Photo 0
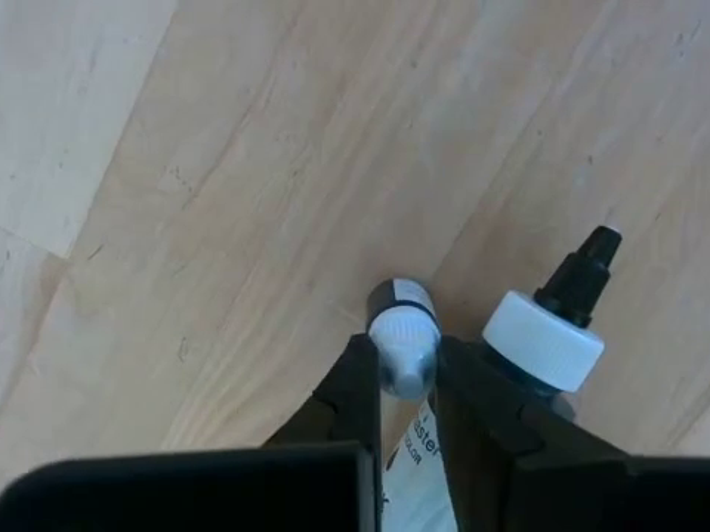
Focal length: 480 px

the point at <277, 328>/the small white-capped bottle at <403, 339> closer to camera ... The small white-capped bottle at <403, 339>
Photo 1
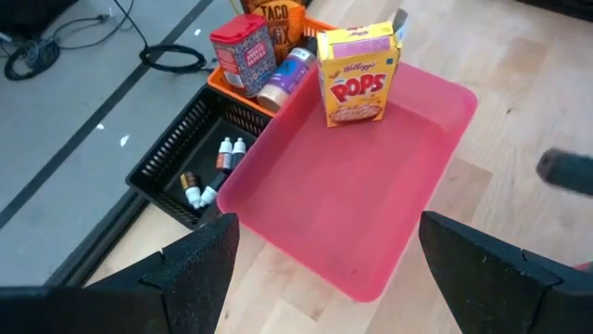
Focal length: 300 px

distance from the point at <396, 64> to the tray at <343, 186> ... 149 millimetres
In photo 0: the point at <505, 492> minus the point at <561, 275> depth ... -58 millimetres
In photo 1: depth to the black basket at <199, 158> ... 400 millimetres
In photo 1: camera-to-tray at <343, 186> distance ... 368 millimetres
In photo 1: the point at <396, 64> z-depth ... 303 millimetres
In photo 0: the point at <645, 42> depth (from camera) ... 118 millimetres
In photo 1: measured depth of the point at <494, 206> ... 340 millimetres
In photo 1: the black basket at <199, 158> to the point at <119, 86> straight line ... 1476 millimetres
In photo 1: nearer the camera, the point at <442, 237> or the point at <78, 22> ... The point at <442, 237>
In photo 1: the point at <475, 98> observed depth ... 319 millimetres
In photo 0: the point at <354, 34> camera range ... 119 millimetres
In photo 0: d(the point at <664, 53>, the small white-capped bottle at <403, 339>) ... 98 millimetres
